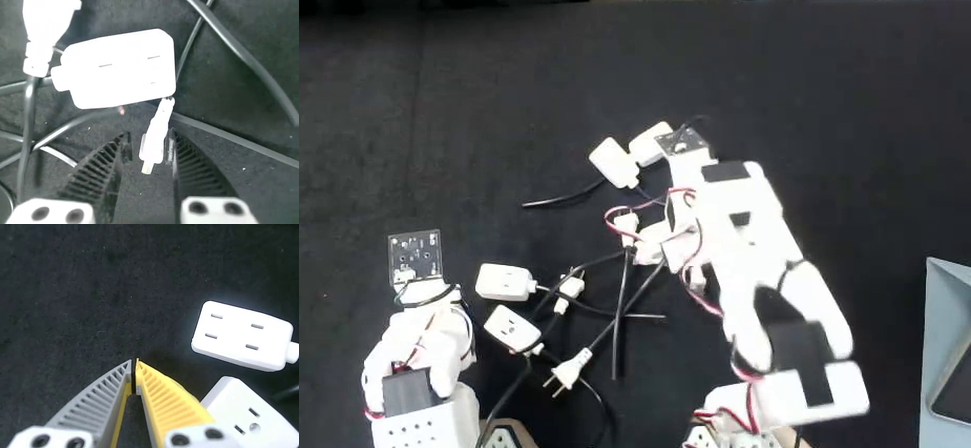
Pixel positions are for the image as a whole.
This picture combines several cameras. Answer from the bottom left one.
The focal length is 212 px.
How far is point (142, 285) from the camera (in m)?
0.146
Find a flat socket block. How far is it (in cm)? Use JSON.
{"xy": [243, 336], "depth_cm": 11.7}
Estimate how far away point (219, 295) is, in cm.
14.3
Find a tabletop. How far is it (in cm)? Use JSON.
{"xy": [70, 280], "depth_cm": 14.9}
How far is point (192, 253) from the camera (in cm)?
14.7
